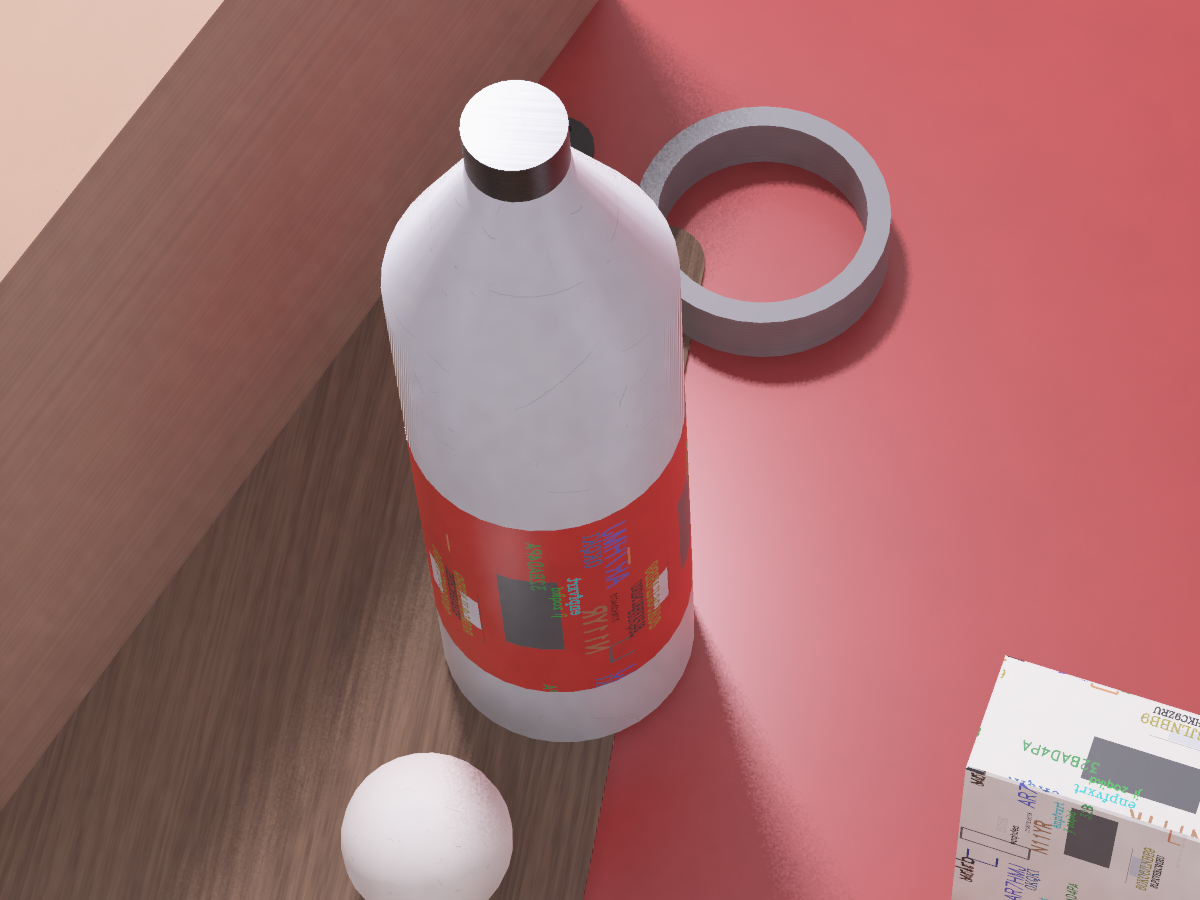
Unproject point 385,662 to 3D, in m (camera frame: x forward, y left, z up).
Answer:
(1.295, 0.074, -0.074)

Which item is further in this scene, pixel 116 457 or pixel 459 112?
pixel 459 112

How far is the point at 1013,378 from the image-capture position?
1.34 meters

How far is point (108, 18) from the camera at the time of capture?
44.79 inches

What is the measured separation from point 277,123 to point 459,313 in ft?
0.59

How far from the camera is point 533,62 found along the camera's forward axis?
1.40 meters

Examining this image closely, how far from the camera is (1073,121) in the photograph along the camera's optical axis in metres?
1.40

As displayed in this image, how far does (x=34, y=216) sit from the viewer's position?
1104mm

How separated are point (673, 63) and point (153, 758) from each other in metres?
0.34

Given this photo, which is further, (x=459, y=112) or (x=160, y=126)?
(x=459, y=112)

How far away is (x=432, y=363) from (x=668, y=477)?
0.366ft

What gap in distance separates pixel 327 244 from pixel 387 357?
0.225 ft

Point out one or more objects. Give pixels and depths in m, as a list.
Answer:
- ball (426, 831): 1.203 m

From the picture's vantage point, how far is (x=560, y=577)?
3.837 ft

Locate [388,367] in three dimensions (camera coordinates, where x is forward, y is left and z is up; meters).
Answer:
(1.353, 0.077, 0.030)

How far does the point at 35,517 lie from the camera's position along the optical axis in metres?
1.19

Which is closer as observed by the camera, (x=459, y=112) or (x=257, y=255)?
(x=257, y=255)

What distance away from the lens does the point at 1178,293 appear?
1.36m
